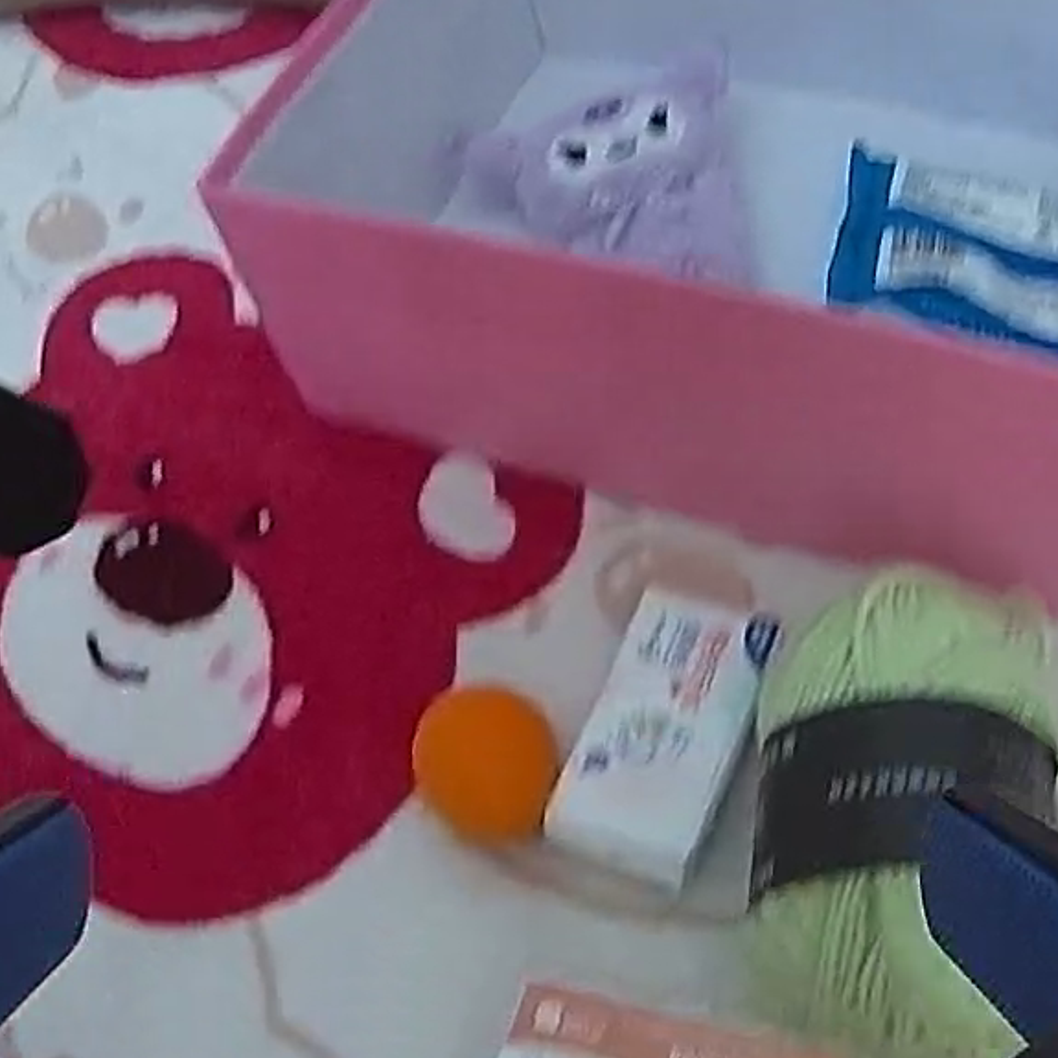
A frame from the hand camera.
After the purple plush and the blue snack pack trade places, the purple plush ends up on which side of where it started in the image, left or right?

right

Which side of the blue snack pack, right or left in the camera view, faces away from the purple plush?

right

